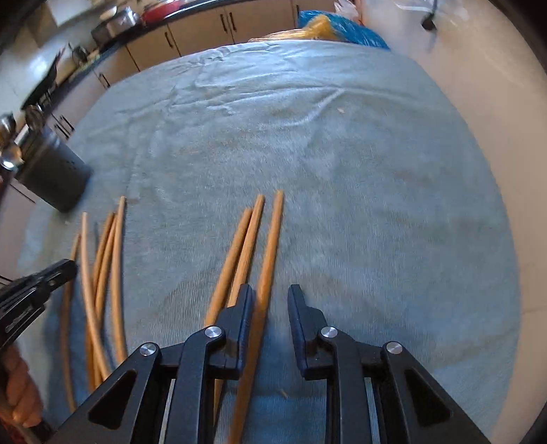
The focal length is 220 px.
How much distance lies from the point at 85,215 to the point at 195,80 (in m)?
0.23

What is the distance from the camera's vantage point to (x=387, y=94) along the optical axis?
19.8cm

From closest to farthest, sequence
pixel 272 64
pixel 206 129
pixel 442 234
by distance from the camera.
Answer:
pixel 442 234, pixel 206 129, pixel 272 64

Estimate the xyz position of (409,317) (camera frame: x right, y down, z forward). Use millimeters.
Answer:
(87, 59, 107)

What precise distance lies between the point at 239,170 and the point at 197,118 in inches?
3.89

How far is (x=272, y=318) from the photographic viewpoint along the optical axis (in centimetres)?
11.8

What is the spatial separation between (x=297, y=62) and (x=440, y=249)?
28.5cm

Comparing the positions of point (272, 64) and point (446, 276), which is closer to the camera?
point (446, 276)

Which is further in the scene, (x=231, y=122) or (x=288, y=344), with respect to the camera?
(x=231, y=122)

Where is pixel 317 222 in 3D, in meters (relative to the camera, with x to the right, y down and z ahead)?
(0.029, 0.000, 0.140)

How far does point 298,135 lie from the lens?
0.17 m

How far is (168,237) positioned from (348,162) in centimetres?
14.9

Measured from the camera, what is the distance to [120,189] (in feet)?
0.58

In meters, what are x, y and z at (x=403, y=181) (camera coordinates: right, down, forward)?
(0.104, -0.034, 0.147)

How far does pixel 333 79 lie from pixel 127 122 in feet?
0.92

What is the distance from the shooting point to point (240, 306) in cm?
9.4

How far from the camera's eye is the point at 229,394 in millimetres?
96

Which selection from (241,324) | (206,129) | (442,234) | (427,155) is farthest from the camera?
(206,129)

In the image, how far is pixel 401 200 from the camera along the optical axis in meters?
0.14

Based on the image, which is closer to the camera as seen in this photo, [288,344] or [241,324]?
[241,324]

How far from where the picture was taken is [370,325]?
0.11m

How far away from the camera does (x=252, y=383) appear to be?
0.330ft

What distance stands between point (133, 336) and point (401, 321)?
18.5cm
